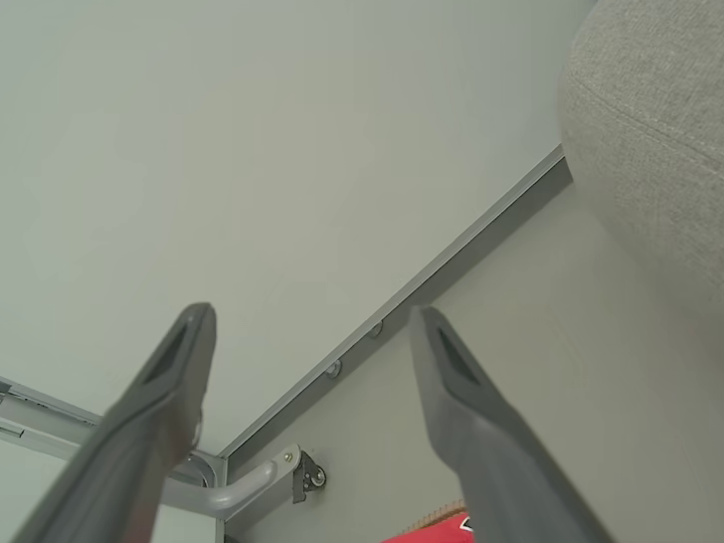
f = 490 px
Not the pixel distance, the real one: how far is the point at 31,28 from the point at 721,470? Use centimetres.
77.6 centimetres.

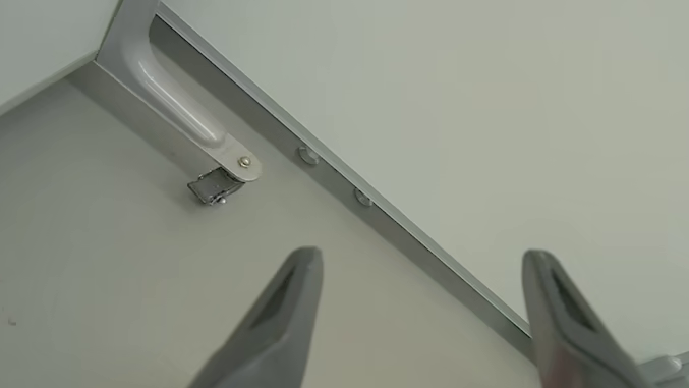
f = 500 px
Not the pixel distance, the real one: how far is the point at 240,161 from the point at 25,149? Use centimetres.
21.3 centimetres.

